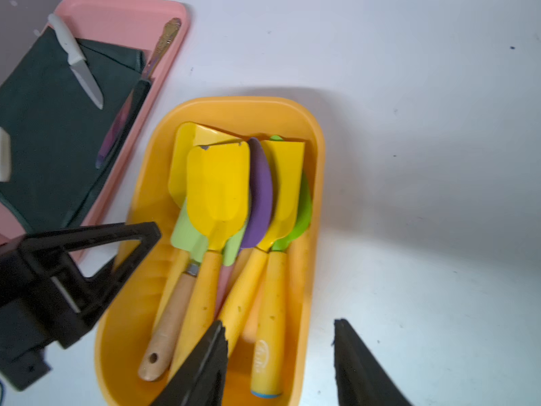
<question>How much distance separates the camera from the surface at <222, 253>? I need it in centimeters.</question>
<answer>20.9 centimetres</answer>
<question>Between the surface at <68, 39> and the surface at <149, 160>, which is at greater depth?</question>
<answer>the surface at <68, 39></answer>
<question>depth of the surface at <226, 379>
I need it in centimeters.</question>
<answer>19.6 centimetres</answer>
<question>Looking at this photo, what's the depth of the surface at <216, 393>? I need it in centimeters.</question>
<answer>8.3 centimetres</answer>
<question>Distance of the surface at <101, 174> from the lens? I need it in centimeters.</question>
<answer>28.9 centimetres</answer>
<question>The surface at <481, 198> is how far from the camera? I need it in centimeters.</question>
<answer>20.0 centimetres</answer>
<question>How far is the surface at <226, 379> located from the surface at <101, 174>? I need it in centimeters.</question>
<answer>26.3 centimetres</answer>
